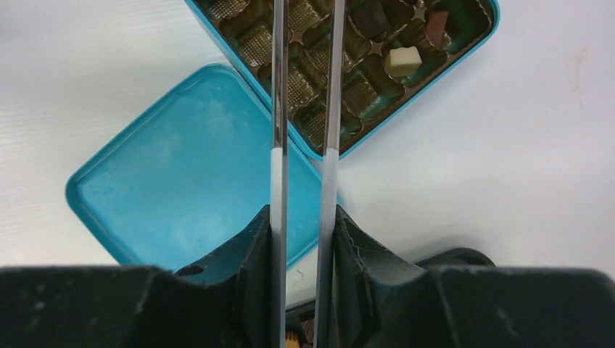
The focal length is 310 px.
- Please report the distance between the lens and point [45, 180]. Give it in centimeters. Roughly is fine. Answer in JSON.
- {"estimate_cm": 27}
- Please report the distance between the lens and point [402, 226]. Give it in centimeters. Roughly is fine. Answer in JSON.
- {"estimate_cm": 30}
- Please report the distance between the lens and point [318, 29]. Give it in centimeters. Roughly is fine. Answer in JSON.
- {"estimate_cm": 27}
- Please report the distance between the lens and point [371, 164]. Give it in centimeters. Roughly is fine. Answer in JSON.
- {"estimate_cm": 30}
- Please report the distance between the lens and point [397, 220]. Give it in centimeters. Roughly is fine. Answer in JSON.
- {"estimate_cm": 30}
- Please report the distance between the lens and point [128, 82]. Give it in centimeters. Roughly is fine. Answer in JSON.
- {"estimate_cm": 27}
